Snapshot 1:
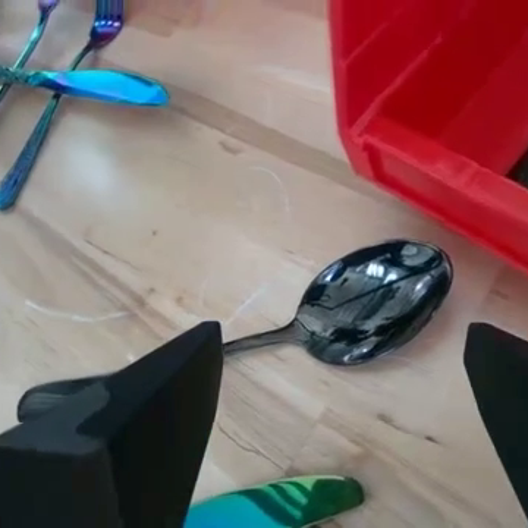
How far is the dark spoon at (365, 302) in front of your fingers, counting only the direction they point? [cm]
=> 7.1 cm
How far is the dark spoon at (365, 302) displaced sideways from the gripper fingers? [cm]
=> 1.3 cm right
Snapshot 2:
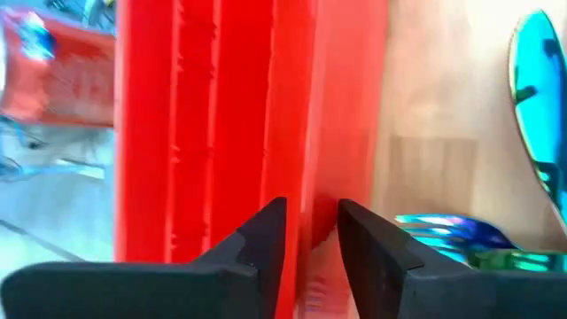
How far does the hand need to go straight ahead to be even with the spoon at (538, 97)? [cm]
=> 2.2 cm
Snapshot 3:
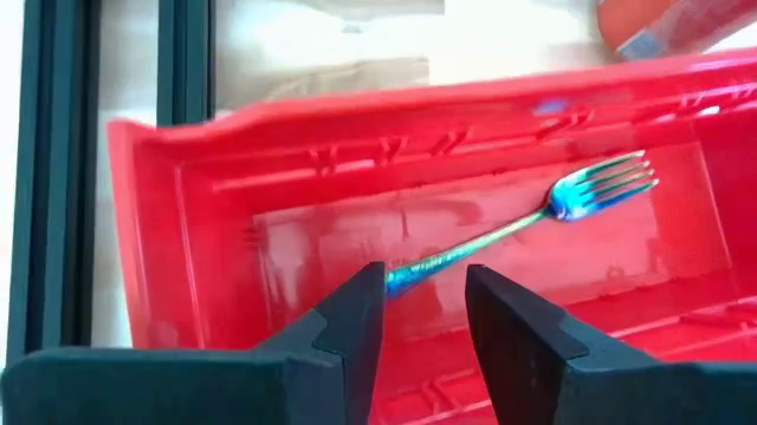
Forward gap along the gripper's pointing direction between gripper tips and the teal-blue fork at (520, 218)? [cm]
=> 10.0 cm
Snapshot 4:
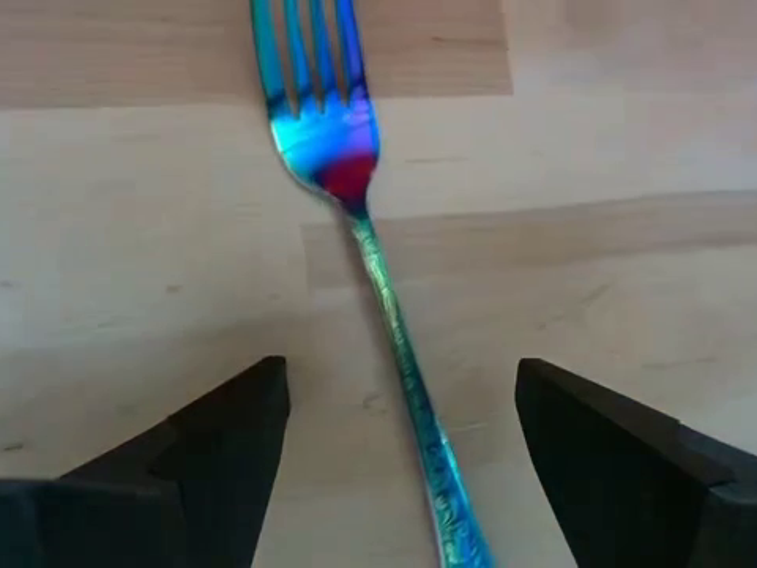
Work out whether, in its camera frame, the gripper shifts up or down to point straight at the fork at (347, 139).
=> Up
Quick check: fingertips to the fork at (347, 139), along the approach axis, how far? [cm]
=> 2.8 cm
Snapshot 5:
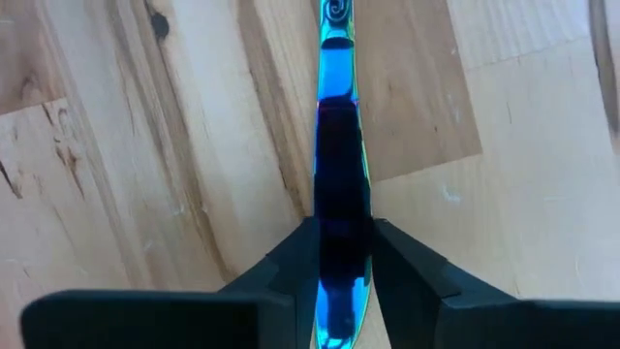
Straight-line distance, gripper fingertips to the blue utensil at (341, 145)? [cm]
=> 3.1 cm
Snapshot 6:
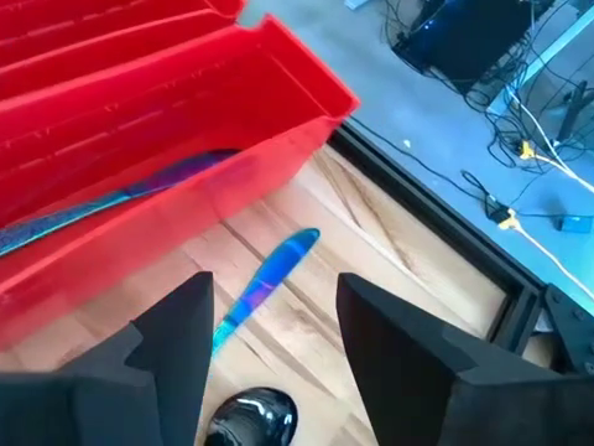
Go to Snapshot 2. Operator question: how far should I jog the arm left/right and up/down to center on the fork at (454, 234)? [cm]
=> 7.8 cm right, then 3.1 cm down
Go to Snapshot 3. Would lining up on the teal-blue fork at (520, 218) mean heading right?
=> Yes
